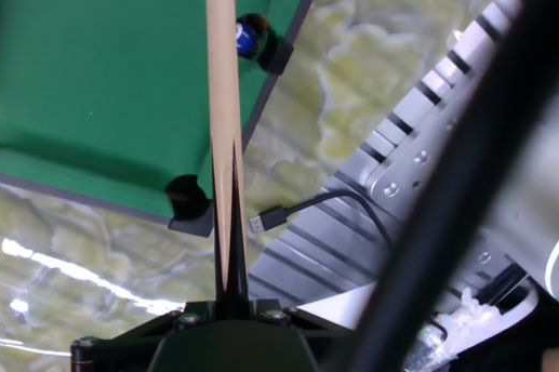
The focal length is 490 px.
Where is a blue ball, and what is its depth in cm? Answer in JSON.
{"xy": [247, 38], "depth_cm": 38.7}
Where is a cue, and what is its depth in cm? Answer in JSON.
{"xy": [223, 58], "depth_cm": 16.6}
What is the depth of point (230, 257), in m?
0.162
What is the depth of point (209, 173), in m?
0.416
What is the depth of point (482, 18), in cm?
46.8
